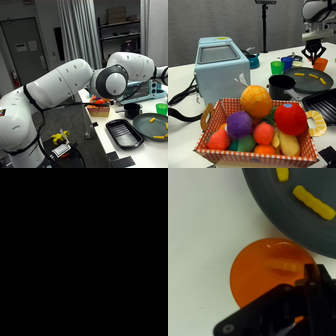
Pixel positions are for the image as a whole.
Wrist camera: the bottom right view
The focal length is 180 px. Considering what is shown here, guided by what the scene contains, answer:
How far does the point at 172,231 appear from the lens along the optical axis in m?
0.273

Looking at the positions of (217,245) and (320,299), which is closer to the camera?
(320,299)

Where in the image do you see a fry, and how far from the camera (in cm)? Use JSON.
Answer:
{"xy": [282, 174], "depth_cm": 19.2}

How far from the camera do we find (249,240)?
23.7cm

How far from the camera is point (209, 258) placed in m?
0.262

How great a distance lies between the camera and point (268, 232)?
22.6cm

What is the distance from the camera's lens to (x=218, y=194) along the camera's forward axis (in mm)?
237

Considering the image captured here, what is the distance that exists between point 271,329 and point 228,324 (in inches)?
1.14

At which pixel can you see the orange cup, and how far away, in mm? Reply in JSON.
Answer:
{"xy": [257, 276], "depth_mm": 171}

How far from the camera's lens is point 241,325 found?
0.090m

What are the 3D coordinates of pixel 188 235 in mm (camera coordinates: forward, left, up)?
(265, 86, 23)

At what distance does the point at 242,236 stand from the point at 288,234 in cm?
7.3

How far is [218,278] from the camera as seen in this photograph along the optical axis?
265 mm

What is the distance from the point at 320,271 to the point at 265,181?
0.388 feet

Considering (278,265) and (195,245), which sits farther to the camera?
(195,245)

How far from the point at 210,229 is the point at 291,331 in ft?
0.636

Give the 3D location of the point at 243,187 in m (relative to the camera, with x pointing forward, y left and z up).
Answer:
(0.224, 0.010, 0.079)

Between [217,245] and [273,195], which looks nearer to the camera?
[273,195]

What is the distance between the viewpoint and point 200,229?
0.257 meters
